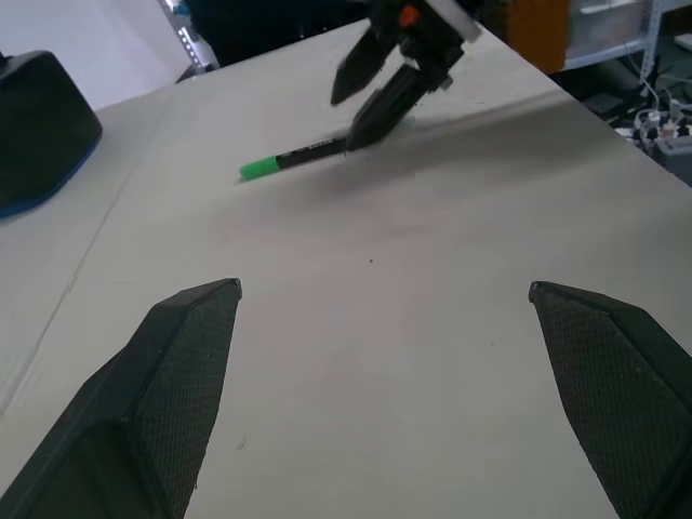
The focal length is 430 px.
Seen from the camera, point [416, 248] lies at a depth of 23.6 cm.
Along the optical axis, point [230, 177] lies beyond point [349, 217] by 8.9 cm.
The z-distance from the camera to point [211, 291] is 8.5 cm.
Measured from the camera, point [374, 197] is 28.0 cm away.
A straight line from point [211, 291] to point [230, 177] would be 29.5 cm long.
From where the picture was taken, point [315, 187] is about 30.9 cm away.
